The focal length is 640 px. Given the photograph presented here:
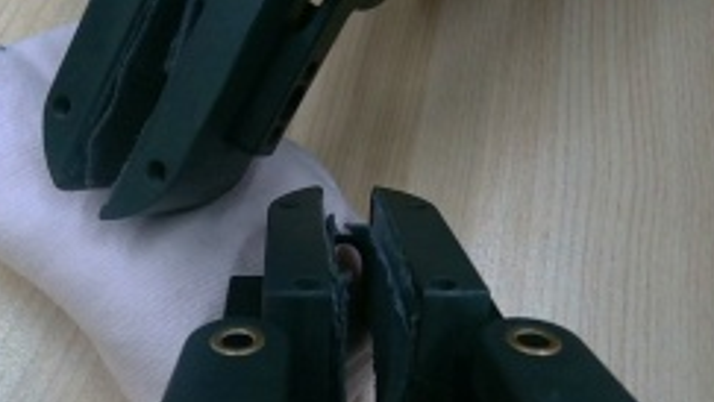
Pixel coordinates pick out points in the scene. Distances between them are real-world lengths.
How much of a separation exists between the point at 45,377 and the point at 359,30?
0.353 ft

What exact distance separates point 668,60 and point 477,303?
0.137 meters

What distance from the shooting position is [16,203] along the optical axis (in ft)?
0.283

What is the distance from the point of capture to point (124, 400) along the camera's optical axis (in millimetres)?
106

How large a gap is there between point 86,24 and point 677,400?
0.120 meters

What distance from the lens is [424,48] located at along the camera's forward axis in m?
0.163

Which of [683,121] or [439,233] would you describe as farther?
[683,121]

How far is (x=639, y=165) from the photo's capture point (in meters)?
0.152

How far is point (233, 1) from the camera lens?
0.080 metres

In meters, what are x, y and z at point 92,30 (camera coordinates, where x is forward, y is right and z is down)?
(0.085, -0.036, -0.023)

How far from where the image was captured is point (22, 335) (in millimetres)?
109

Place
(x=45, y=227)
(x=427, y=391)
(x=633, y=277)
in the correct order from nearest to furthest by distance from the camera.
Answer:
(x=427, y=391) < (x=45, y=227) < (x=633, y=277)

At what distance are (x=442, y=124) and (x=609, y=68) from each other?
49mm

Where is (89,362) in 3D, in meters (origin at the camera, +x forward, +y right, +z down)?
(0.109, -0.048, 0.029)

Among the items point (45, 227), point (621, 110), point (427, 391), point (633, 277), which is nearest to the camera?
point (427, 391)

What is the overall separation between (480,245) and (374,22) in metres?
0.065

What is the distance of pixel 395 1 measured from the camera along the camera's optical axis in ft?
0.558

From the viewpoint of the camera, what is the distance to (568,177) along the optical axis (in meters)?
0.147

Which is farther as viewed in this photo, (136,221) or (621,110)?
(621,110)

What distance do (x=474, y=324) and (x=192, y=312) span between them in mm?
45

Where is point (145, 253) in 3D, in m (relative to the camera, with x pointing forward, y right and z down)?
(0.090, -0.031, 0.008)

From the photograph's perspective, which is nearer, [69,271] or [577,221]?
[69,271]

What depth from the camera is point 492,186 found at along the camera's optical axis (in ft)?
0.469
